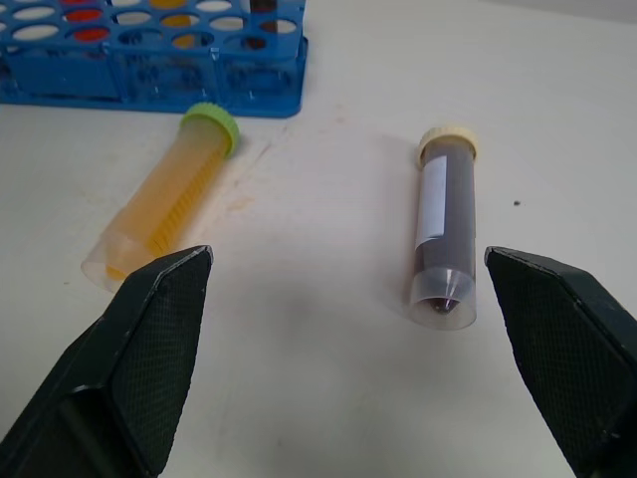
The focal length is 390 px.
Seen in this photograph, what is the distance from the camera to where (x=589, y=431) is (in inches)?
2.52

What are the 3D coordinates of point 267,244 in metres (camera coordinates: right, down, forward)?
(-0.025, 0.003, 0.207)

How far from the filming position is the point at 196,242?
0.205m

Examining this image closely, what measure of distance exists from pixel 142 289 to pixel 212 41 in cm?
25.6

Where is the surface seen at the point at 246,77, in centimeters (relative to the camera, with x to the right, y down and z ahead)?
(-4.8, -11.3, 27.4)

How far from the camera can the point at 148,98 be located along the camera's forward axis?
0.281 metres

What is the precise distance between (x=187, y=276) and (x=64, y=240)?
157 mm

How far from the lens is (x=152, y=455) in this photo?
6.4 cm

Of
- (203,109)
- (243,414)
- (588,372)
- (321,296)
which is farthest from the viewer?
(203,109)

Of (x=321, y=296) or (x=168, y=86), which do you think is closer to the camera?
(x=321, y=296)

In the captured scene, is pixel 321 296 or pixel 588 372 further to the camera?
pixel 321 296

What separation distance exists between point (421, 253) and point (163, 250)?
0.403ft

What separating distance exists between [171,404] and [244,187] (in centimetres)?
17.4

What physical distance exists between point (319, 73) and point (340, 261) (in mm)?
199

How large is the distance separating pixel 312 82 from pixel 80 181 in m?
0.189

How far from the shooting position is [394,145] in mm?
268

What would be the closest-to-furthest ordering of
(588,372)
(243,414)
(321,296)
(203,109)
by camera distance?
1. (588,372)
2. (243,414)
3. (321,296)
4. (203,109)

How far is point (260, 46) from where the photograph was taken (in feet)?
0.907

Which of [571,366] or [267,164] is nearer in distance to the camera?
[571,366]

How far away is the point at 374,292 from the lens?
0.624 ft

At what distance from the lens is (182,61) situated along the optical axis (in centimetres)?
26.1

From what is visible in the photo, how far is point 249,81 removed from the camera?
27.6 centimetres

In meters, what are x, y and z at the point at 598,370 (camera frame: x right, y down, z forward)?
(0.045, 0.021, 0.062)
